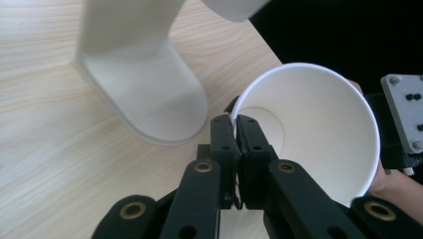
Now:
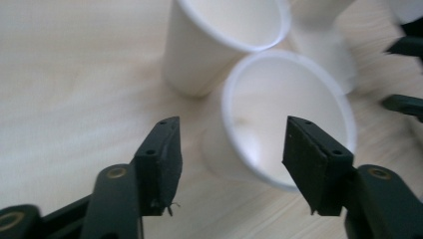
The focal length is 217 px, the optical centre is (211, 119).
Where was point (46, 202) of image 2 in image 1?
out of view
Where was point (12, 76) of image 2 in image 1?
out of view
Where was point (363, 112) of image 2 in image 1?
hidden
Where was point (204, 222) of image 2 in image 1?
out of view
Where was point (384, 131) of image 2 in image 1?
hidden
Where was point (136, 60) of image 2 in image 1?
out of view
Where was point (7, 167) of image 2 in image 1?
out of view
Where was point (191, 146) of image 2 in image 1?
out of view
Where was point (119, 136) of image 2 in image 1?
out of view
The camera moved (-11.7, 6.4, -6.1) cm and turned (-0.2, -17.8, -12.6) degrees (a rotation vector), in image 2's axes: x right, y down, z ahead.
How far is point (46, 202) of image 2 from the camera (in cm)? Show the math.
Match in image 1: out of view, so can't triangulate
Estimated depth ≈ 13.7 cm
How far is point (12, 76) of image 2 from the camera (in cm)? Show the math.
Match in image 1: out of view, so can't triangulate
Estimated depth ≈ 15.5 cm
